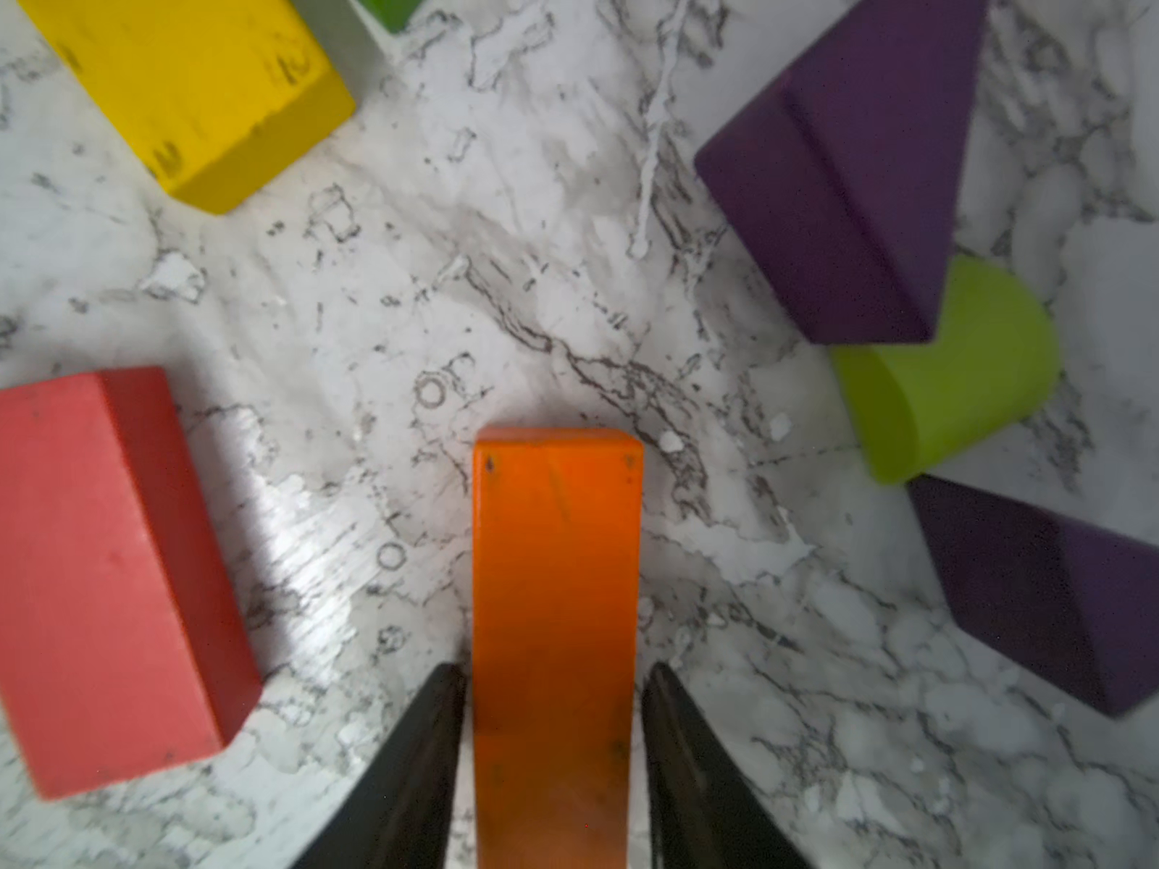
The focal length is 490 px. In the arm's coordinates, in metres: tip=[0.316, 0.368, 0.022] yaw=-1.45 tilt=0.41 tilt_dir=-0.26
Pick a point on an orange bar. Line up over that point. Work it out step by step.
Orange bar: pixel (555, 592)
Going straight down, the gripper lands at: (559, 701)
Error right in the image: about -0.003 m
Error up in the image: about 0.025 m
Image right, in the arm's axes = (cos(yaw), sin(yaw)) = (cos(-1.45), sin(-1.45)) = (0.121, -0.993)
Image up, in the arm's axes = (-sin(yaw), cos(yaw)) = (0.993, 0.121)
Move = error right * image right + error up * image up = -0.003 * (0.121, -0.993) + 0.025 * (0.993, 0.121) = (0.024, 0.006) m
New position = tip + move = (0.316, 0.368) + (0.024, 0.006) = (0.340, 0.374) m
Distance to move = sqrt(0.024^2 + 0.006^2) = 0.025 m
Lined up to begin with (within 0.02 m)? 0.025 >= 0.02, so no
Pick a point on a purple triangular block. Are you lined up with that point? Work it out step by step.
Purple triangular block: pixel (1096, 607)
Going straight down, the gripper lands at: (559, 701)
Error right in the image: about 0.086 m
Error up in the image: about 0.024 m
Image right, in the arm's axes = (cos(yaw), sin(yaw)) = (cos(-1.45), sin(-1.45)) = (0.121, -0.993)
Image up, in the arm's axes = (-sin(yaw), cos(yaw)) = (0.993, 0.121)
Move = error right * image right + error up * image up = 0.086 * (0.121, -0.993) + 0.024 * (0.993, 0.121) = (0.034, -0.082) m
New position = tip + move = (0.316, 0.368) + (0.034, -0.082) = (0.350, 0.286) m
Distance to move = sqrt(0.034^2 + (-0.082)^2) = 0.089 m
Lined up (within 0.02 m)? 0.089 >= 0.02, so no
